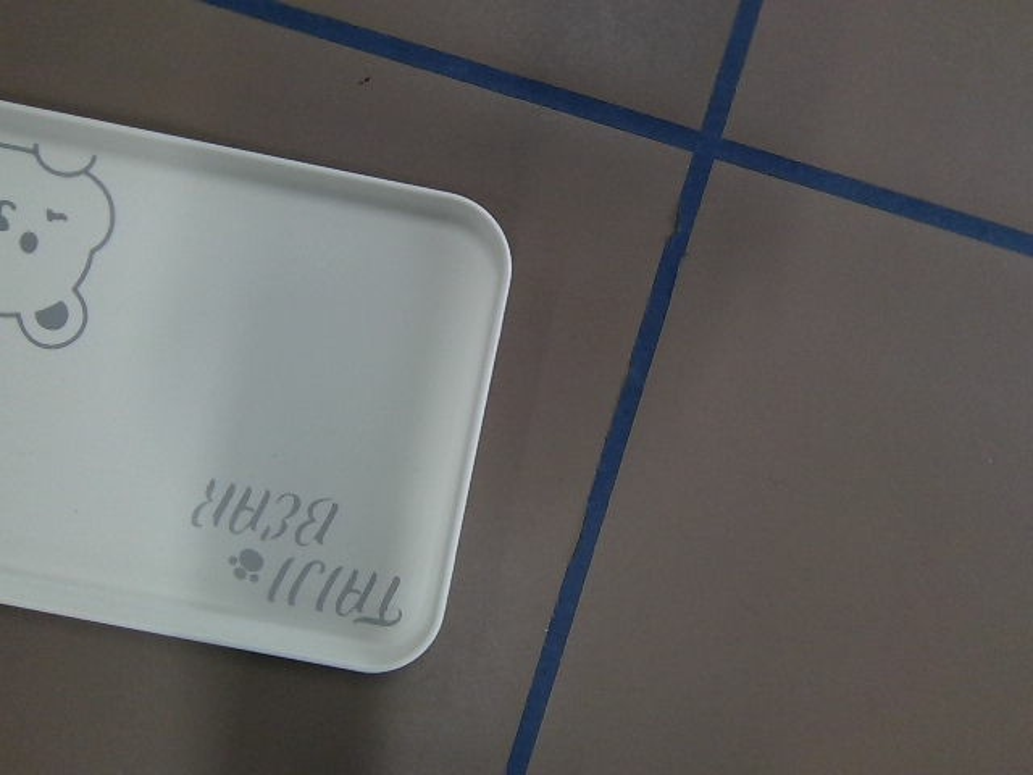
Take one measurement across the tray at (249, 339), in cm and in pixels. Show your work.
Physical size ~ 22.5 cm
Edges: (169, 633), (261, 156)
Apparent size = sqrt((261 - 169)**2 + (633 - 156)**2) = 486 px
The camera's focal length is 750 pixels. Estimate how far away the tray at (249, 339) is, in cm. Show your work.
Depth = focal length * physical size / apparent size = 750 * 22.5 / 486 = 34.7 cm
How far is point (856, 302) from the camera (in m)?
0.354
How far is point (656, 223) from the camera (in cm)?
34.8
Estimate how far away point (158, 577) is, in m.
0.352
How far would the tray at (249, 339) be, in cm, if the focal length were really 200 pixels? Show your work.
Depth = focal length * physical size / apparent size = 200 * 22.5 / 486 = 9.3 cm
